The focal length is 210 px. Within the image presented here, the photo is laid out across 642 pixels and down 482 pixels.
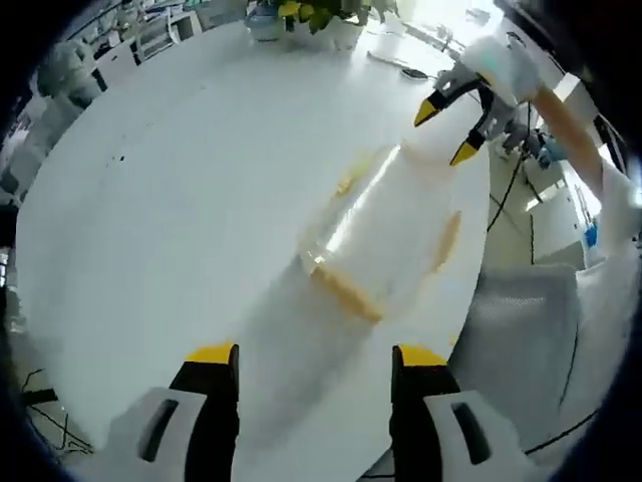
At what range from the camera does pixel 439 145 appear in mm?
327

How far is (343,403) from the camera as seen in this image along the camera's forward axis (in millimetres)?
188

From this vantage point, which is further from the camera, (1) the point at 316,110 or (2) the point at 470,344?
(1) the point at 316,110

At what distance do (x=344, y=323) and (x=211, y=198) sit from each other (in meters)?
0.212

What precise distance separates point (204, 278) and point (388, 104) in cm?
43.5

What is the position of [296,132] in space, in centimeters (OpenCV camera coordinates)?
(-3.3, -16.9, 27.7)

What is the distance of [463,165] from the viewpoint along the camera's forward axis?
0.325 m

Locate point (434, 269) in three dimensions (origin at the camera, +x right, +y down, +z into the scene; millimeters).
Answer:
(153, 28, 249)

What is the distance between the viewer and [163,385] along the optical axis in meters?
0.158

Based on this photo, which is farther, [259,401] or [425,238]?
[425,238]

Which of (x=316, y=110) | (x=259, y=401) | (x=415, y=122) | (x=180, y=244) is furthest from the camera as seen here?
(x=316, y=110)

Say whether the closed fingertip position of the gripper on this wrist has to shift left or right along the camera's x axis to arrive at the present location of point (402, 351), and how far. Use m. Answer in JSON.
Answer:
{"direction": "right", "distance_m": 0.045}

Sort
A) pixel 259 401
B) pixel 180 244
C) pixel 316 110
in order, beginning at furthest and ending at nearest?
pixel 316 110 > pixel 180 244 > pixel 259 401

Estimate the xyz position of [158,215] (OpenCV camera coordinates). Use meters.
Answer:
(-0.205, -0.042, 0.214)

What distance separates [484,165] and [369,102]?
29.3 centimetres

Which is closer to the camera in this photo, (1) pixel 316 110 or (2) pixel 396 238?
(2) pixel 396 238

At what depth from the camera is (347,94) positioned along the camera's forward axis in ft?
1.072

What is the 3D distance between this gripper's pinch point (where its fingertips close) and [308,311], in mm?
89

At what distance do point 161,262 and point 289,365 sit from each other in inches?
7.35

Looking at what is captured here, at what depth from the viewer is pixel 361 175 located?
270mm

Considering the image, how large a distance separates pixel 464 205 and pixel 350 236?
226 millimetres

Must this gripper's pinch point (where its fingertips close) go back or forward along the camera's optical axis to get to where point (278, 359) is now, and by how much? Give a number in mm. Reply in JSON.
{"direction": "forward", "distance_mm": 69}

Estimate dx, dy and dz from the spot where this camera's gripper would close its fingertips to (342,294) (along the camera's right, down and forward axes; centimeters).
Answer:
(2.8, -0.1, 9.8)

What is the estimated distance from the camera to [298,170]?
0.257 m

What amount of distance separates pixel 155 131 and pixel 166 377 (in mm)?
387

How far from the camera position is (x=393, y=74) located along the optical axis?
0.398 metres

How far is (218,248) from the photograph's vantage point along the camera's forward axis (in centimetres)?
21.6
